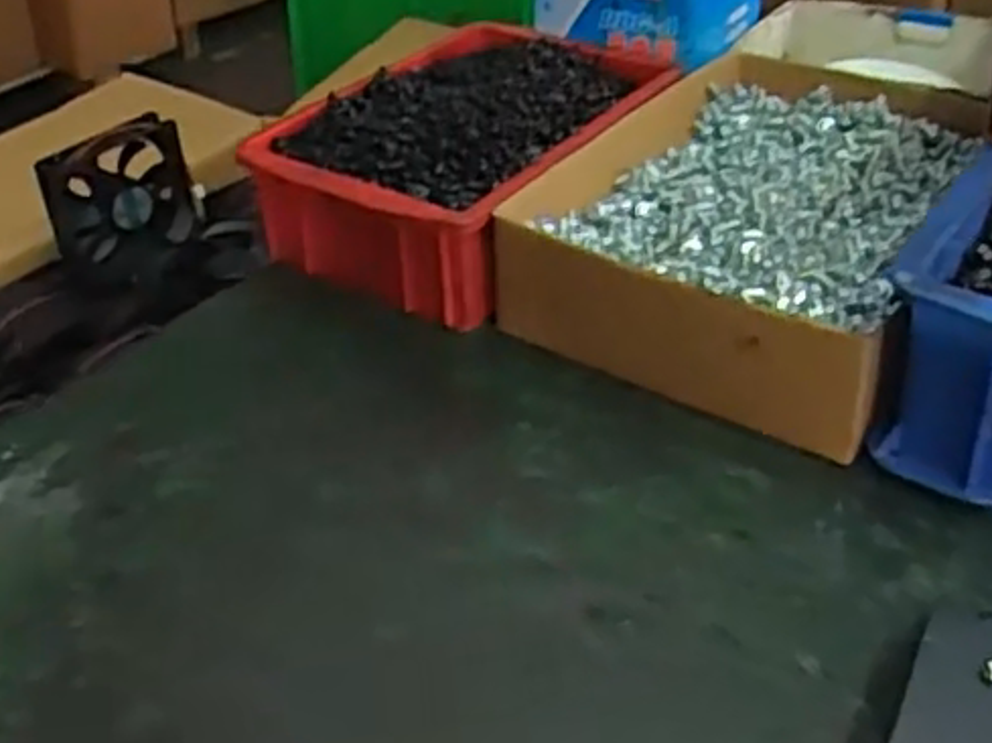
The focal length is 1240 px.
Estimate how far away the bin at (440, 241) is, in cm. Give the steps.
Edge pixels: (237, 154), (678, 73)
Actual size ~ 21.5 cm
Apparent size = sqrt((678 - 237)**2 + (154 - 73)**2) = 448 px
Distance from the camera = focal length * actual size / apparent size = 1240 * 21.5 / 448 = 59.5 cm
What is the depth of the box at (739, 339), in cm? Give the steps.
Edge pixels: (494, 214), (887, 362)
Actual size ~ 18.7 cm
Apparent size = sqrt((887 - 494)**2 + (362 - 214)**2) = 420 px
Distance from the camera = focal length * actual size / apparent size = 1240 * 18.7 / 420 = 55.2 cm
